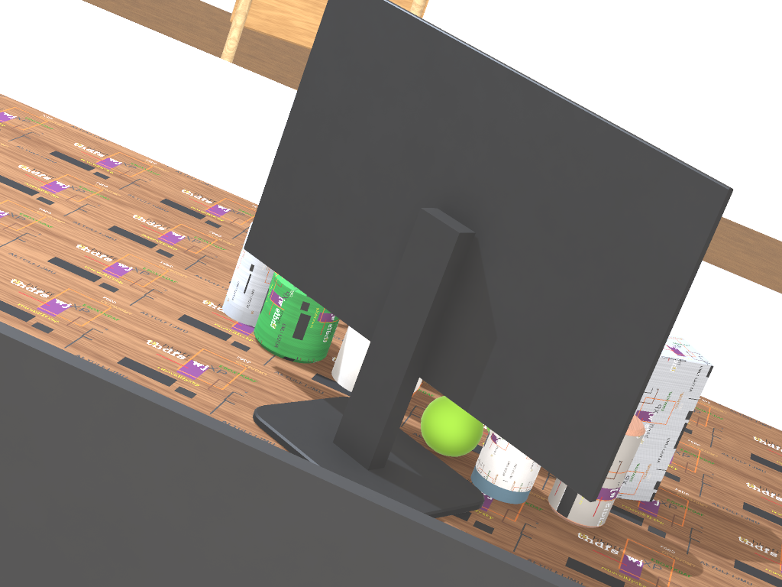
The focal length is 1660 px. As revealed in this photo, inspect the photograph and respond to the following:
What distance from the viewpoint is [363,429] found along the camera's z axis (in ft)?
5.561

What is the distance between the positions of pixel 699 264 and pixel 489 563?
13.10 inches

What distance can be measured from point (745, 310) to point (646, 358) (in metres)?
0.841

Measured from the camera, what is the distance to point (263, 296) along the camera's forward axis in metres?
1.949

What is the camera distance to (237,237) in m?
2.222

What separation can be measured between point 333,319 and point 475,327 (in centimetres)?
30.9

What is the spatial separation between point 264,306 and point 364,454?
28.7 centimetres

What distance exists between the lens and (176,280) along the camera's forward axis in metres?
2.008

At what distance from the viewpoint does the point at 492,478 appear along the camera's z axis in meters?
1.753

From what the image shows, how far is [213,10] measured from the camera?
650.8 cm

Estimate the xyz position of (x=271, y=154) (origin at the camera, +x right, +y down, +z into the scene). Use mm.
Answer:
(-174, -203, 2416)

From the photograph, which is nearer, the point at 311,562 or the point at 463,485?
the point at 311,562

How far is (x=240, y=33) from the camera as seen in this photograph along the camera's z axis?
383.2 centimetres

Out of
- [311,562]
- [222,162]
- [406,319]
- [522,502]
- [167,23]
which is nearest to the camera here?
[311,562]

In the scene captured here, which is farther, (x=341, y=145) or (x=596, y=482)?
(x=341, y=145)

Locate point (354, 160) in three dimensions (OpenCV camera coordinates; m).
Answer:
(-0.038, -0.138, 1.728)

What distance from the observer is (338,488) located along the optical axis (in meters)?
1.365
